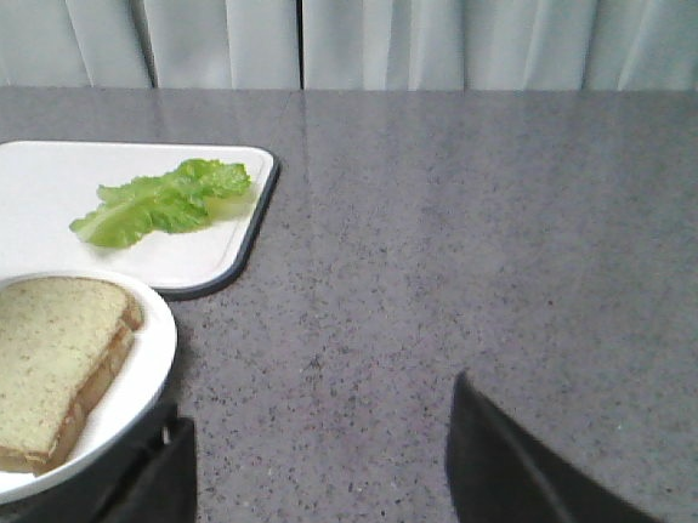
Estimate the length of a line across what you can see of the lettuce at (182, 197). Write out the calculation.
True span: about 14.9 cm
Edges: (73, 230), (248, 178)
Apparent span = sqrt((248 - 73)^2 + (230 - 178)^2) = 183 px
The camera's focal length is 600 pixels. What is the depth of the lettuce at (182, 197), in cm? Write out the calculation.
Distance from the camera = focal length * true span / apparent span = 600 * 14.9 / 183 = 48.9 cm
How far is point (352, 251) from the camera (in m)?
0.468
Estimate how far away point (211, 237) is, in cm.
48.1
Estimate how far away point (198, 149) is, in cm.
61.7
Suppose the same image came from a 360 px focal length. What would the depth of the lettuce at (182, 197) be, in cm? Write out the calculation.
Distance from the camera = focal length * true span / apparent span = 360 * 14.9 / 183 = 29.3 cm
